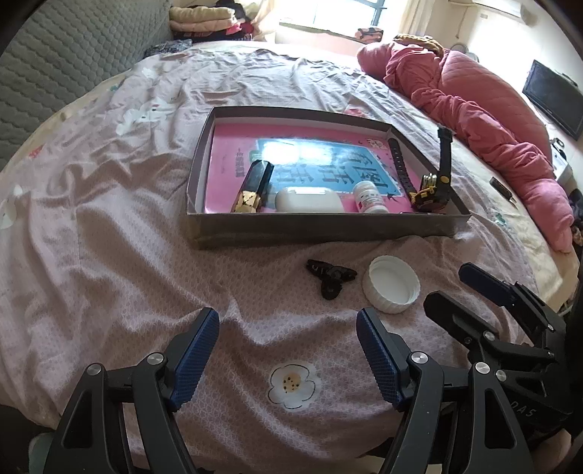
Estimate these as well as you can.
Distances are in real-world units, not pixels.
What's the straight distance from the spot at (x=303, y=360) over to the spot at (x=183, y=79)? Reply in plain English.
64.1 cm or so.

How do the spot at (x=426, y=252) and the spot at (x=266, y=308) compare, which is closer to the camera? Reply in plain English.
The spot at (x=266, y=308) sits closer.

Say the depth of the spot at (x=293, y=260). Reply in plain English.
Roughly 18.4 cm.

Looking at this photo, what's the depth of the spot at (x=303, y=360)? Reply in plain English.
Approximately 13.7 cm.

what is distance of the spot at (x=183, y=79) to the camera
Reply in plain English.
Close to 44.7 cm.

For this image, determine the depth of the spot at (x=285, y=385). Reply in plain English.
I'd say 12.5 cm.

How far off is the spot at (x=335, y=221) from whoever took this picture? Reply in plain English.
About 18.0 cm from the camera.

